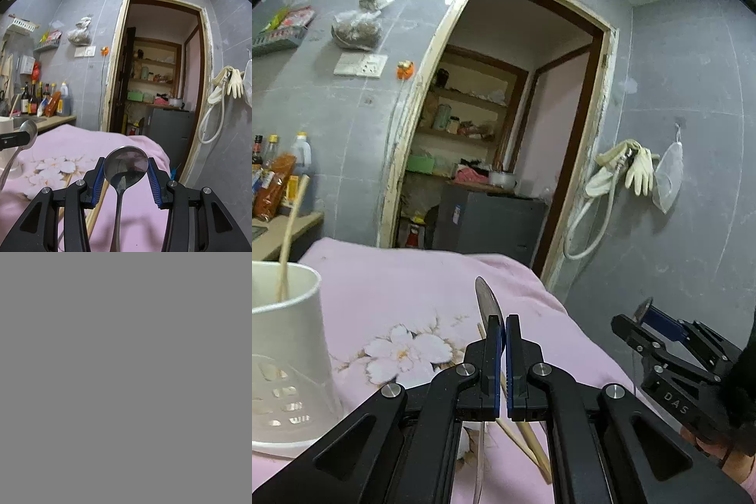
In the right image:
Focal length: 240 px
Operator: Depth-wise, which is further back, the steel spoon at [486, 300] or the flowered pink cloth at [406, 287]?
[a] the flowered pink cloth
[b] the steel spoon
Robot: [a]
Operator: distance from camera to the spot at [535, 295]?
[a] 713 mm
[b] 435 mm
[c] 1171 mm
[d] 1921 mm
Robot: [b]
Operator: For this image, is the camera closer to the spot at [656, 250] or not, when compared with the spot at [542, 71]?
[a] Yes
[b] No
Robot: [a]
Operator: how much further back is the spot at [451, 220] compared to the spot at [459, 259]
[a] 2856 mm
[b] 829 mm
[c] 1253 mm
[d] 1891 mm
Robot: [b]
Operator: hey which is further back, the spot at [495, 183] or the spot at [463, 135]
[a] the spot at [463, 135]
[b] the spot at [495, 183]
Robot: [a]
